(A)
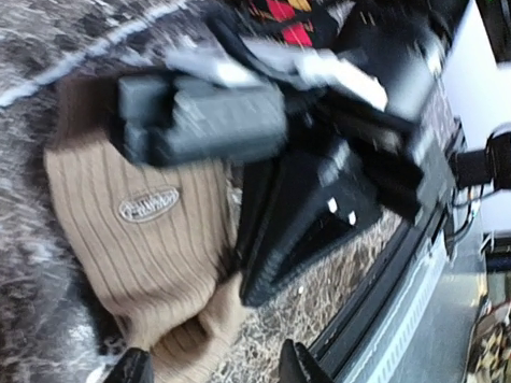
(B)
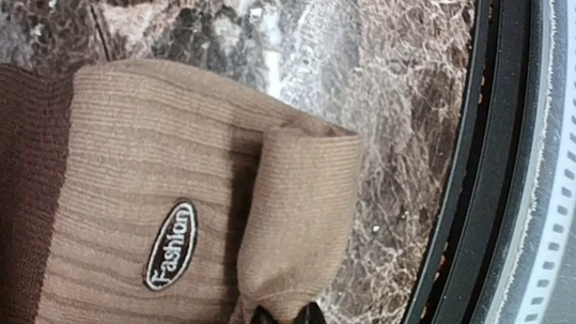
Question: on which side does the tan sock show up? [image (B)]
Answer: left

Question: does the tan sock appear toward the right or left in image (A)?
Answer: left

